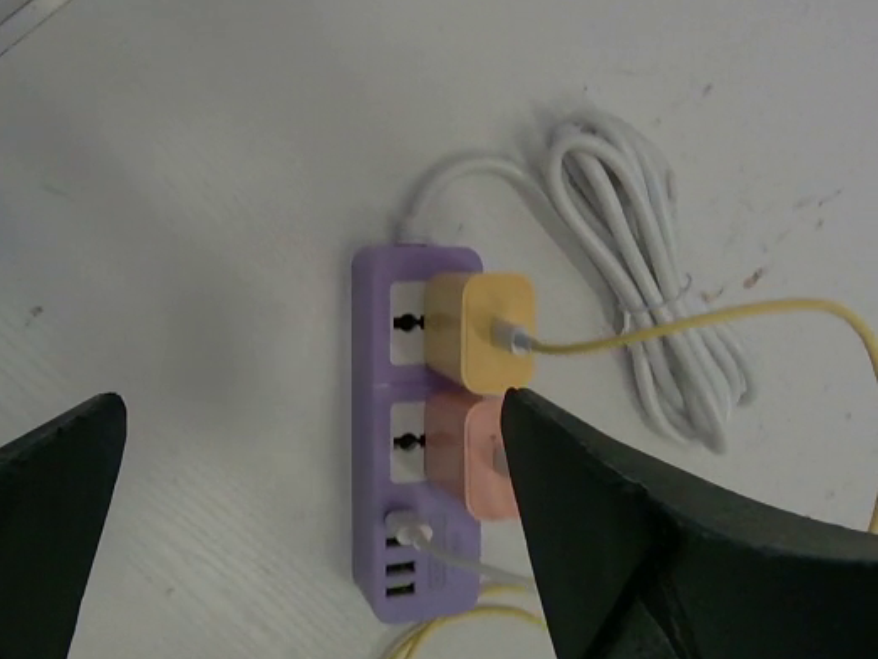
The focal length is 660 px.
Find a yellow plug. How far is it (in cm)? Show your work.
Pixel: (468, 305)
Endpoints: (479, 274), (479, 394)
Size in the image = 394 − 274 = 120 px
Physical size ≈ 4.2 cm
Distance = focal length × physical size / size in the image = 660 × 4.2 / 120 = 23.1 cm
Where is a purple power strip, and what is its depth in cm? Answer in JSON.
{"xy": [409, 585], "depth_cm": 27.8}
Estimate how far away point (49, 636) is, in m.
0.108
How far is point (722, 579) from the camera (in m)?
0.066
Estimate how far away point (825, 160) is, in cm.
35.1
